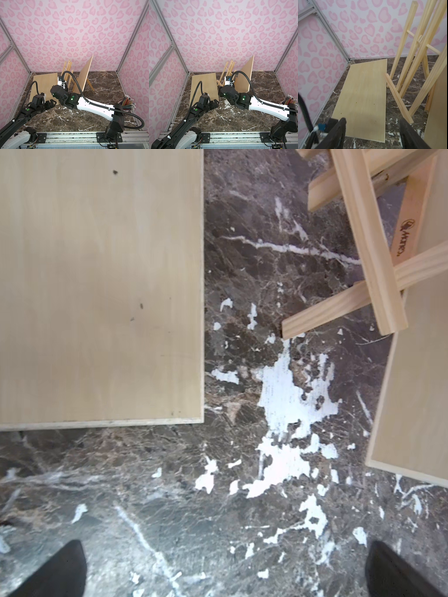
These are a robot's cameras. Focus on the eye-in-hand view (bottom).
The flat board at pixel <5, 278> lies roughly 15.8 cm from the fingertips.
